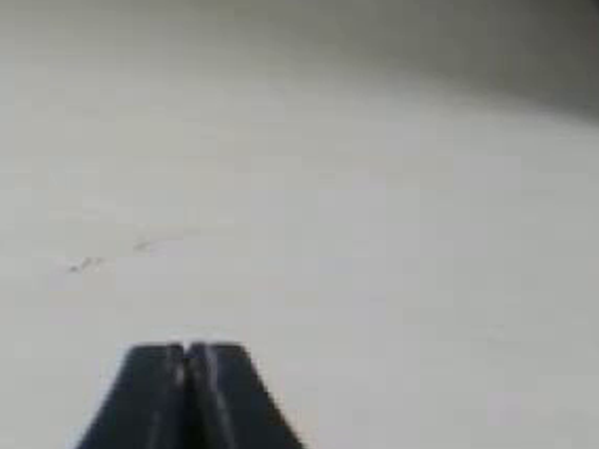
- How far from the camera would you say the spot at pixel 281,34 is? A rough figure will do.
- 525 millimetres
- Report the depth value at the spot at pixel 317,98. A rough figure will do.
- 482 millimetres
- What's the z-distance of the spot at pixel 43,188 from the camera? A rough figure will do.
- 400 millimetres
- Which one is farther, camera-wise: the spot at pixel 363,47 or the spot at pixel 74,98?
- the spot at pixel 363,47
